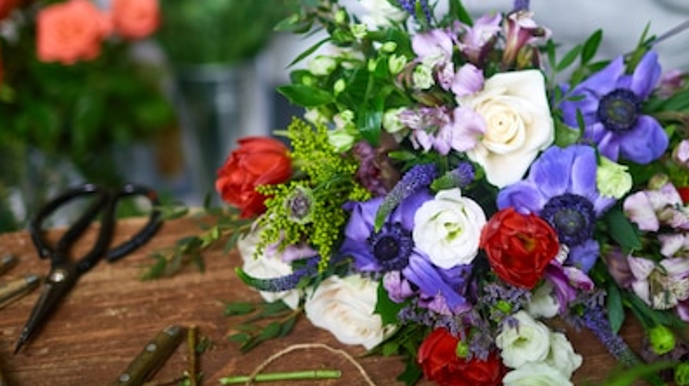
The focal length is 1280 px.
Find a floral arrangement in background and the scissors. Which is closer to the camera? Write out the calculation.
Floral arrangement in background: at (481, 192), depth ≈ 77.1 cm
Scissors: at (73, 233), depth ≈ 86.7 cm
Compare the depths: 77.1 < 86.7
Closer to the camera: floral arrangement in background
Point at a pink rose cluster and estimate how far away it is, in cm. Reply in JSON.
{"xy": [0, 11], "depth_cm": 129.4}
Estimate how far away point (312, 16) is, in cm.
78.2
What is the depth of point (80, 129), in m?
1.353
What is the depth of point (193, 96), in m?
1.558
